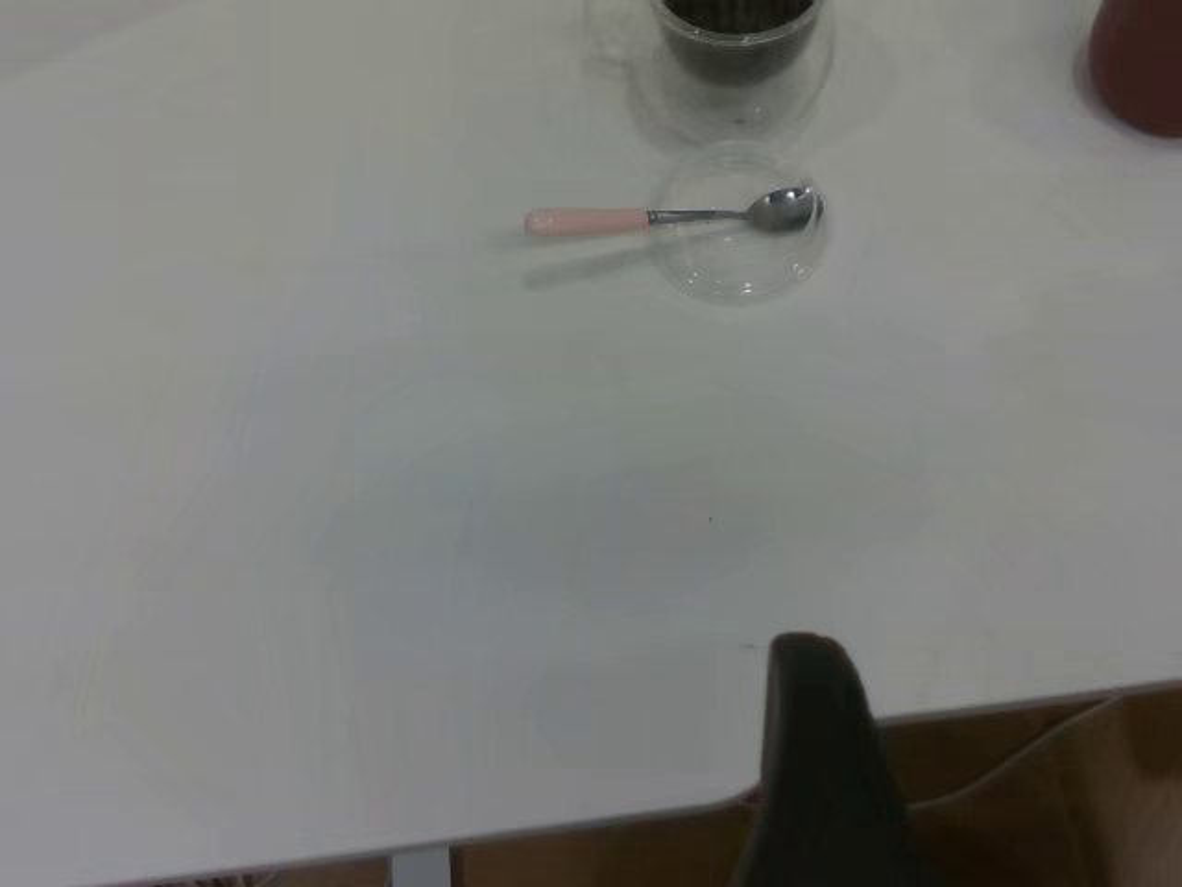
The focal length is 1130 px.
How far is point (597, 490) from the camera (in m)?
0.499
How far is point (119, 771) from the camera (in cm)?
45.9
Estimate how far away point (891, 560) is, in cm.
47.6
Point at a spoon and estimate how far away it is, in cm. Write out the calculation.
Pixel: (785, 211)
Opposite edges: (533, 232), (822, 208)
Apparent span = √((822 - 533)² + (232 - 208)²) = 290 px
True span ≈ 14.1 cm
Distance from the camera = focal length · true span / apparent span = 1130 · 14.1 / 290 = 54.9 cm
